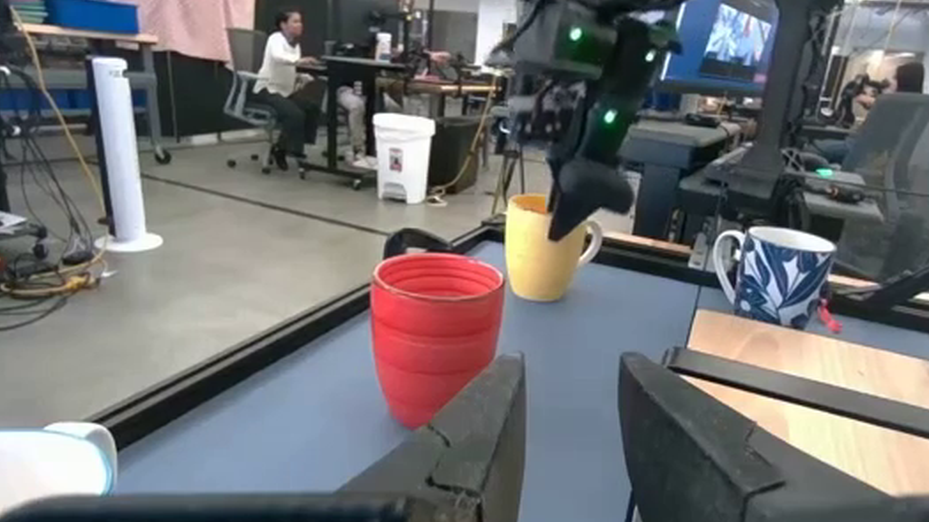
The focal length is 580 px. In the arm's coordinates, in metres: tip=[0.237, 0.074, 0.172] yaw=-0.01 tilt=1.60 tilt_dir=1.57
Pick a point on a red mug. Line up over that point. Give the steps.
Red mug: at (413, 317)
Going straight down, the gripper lands: below the picture
Gap right in the picture ~ -0.069 m
Gap up in the picture ~ 0.230 m
Picture right, in the arm's axes = (cos(yaw), sin(yaw)) = (cos(-0.01), sin(-0.01)) = (1.000, -0.010)
Picture up, in the arm's axes = (-sin(yaw), cos(yaw)) = (0.010, 1.000)
Move = gap right * picture right + gap up * picture up = -0.069 * (1.000, -0.010) + 0.230 * (0.010, 1.000) = (-0.067, 0.231) m
Target = tip + move = (0.237, 0.074) + (-0.067, 0.231) = (0.170, 0.305) m
Length of the move = sqrt((-0.067)**2 + 0.231**2) = 0.241 m
Lined up before the move (within 0.02 m)? 0.241 >= 0.02, so no
